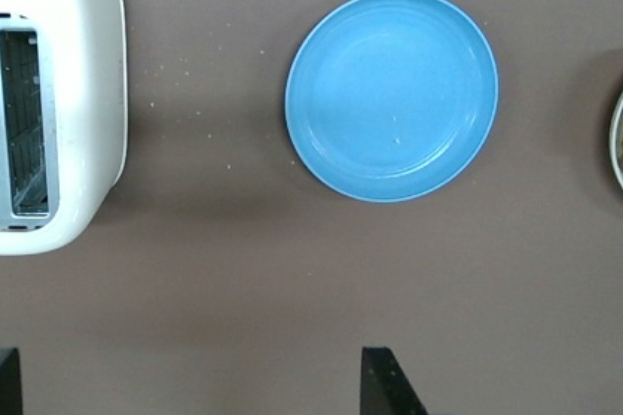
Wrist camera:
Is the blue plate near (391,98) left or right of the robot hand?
Right
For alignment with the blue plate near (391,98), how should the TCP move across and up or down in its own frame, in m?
Right 0.16 metres, then up 0.07 metres
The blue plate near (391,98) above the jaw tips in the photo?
Yes
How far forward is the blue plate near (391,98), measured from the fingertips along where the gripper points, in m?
0.39 metres
